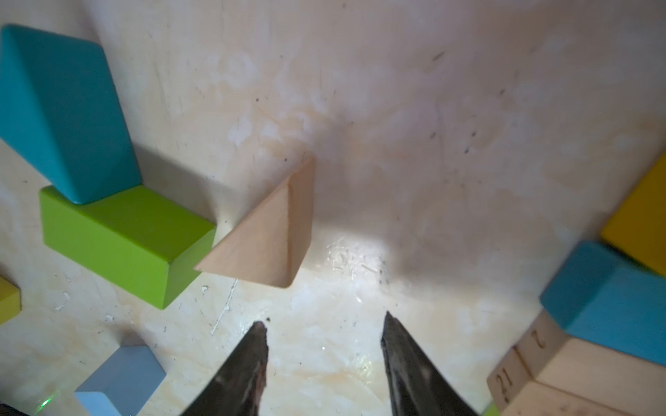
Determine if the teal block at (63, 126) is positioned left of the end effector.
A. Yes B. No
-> A. Yes
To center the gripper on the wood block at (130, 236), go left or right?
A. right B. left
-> B. left
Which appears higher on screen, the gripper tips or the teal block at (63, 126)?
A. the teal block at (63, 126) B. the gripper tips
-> A. the teal block at (63, 126)
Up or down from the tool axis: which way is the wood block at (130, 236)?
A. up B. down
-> A. up
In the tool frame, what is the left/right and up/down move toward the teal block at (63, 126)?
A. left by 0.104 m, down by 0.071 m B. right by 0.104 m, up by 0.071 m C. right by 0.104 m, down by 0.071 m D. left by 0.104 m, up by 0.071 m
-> D. left by 0.104 m, up by 0.071 m
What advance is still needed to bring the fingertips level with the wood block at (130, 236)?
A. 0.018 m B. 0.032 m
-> A. 0.018 m
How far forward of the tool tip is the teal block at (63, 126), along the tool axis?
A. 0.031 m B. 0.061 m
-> A. 0.031 m
